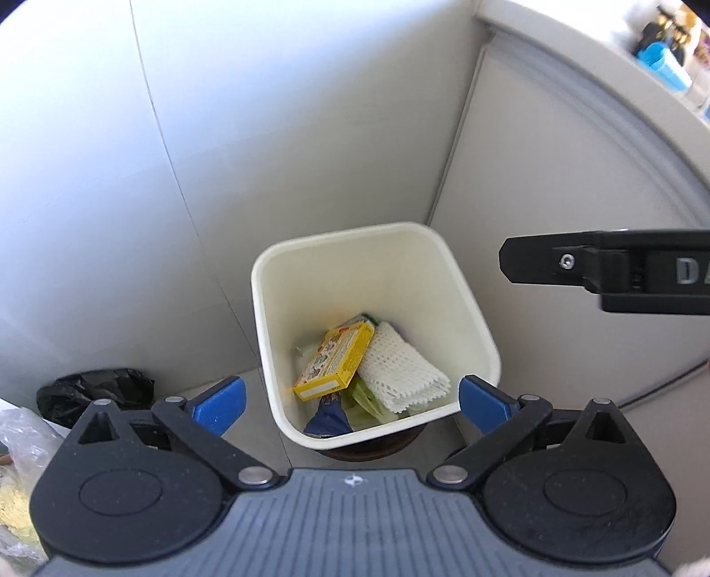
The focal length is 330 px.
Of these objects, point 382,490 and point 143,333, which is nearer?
point 382,490

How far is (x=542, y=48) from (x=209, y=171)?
0.335m

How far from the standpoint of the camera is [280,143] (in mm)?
306

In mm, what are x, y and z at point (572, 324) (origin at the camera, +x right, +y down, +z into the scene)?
(227, 31, 288)

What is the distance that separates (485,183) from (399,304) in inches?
7.66

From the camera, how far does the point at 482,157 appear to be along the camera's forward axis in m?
0.335

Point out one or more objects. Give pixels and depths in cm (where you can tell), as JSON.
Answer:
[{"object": "black bag", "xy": [96, 391], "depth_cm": 44.3}, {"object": "bin", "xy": [266, 311], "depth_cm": 35.1}, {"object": "yellow box", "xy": [335, 362]}]

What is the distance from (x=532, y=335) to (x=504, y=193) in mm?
171

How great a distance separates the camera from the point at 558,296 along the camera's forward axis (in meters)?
0.299

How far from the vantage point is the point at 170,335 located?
47.2cm

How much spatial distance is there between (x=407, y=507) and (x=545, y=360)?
36.7 centimetres

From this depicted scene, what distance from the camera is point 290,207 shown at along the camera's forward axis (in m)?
0.383

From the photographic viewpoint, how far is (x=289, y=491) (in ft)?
0.173

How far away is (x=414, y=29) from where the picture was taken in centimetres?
24.3

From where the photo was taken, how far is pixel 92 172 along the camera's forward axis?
22.3cm

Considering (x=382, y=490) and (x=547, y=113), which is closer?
(x=382, y=490)

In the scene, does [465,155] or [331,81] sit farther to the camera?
[465,155]

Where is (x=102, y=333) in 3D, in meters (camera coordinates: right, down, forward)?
(-0.393, 0.059, 0.395)
